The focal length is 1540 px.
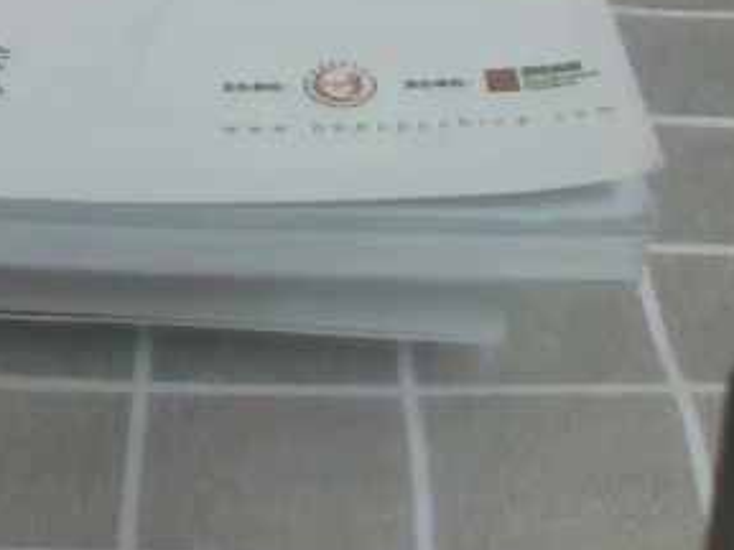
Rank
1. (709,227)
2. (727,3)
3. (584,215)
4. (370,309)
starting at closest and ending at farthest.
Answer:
(584,215)
(370,309)
(709,227)
(727,3)

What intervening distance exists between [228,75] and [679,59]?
0.455ft

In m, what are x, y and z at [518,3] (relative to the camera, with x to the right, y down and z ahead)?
(0.026, -0.046, 0.263)

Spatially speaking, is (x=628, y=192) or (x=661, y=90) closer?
(x=628, y=192)

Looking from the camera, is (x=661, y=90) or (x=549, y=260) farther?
(x=661, y=90)

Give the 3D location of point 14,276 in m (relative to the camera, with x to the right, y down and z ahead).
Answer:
(-0.055, 0.000, 0.238)

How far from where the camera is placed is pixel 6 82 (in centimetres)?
24.0

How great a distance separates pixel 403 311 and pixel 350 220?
1.36 inches

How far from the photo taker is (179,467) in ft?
0.844

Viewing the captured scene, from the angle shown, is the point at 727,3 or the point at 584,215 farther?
the point at 727,3

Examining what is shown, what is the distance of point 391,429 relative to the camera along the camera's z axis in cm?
26.7

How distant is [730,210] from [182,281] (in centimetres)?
12.2

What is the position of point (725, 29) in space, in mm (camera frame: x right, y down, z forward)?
(82, -57, 358)

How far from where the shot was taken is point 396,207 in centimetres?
22.9

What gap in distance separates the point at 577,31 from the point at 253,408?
84 mm

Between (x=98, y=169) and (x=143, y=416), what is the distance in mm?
54

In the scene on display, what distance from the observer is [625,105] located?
0.244m

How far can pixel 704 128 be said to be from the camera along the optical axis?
33.2 cm

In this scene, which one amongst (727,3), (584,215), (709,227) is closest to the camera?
(584,215)

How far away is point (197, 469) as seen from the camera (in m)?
0.257

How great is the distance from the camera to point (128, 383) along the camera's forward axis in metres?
0.268

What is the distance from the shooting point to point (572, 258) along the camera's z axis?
0.778ft

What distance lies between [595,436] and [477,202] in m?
0.060
